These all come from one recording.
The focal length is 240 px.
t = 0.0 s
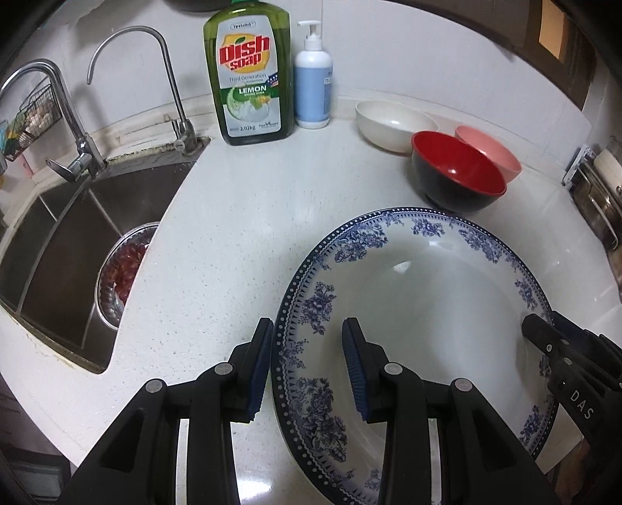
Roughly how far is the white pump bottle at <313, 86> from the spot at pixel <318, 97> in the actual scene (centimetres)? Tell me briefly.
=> That's roughly 2.1 cm.
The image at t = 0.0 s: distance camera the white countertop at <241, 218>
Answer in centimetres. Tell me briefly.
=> 23.1 cm, roughly.
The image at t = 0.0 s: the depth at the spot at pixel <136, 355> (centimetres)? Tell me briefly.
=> The depth is 15.1 cm.
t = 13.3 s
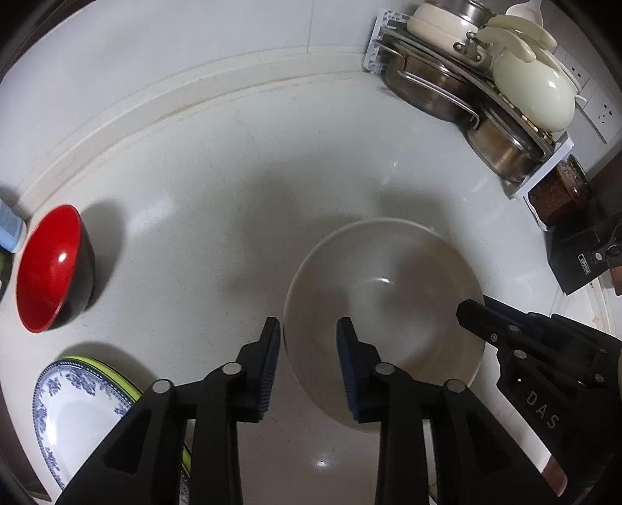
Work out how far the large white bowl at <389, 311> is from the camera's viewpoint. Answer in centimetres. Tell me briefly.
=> I'd say 17.3 cm.
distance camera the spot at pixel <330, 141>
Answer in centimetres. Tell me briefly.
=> Somewhere near 26.4 cm.
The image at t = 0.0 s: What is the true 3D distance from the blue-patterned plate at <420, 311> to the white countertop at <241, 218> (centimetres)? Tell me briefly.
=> 18.4 cm
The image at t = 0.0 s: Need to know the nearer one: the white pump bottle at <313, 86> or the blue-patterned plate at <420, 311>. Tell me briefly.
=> The blue-patterned plate sits closer.
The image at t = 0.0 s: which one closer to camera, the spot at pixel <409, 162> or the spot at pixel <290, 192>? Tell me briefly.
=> The spot at pixel <290, 192> sits closer.
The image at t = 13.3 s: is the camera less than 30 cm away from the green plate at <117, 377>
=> Yes
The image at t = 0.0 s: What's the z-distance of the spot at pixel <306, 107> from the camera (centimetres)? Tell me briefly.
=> Estimated at 30.8 cm.
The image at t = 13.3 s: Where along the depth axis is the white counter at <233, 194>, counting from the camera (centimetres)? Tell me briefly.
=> Its depth is about 22.0 cm.
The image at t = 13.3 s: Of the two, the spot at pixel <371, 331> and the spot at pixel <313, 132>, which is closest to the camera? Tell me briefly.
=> The spot at pixel <371, 331> sits closer.
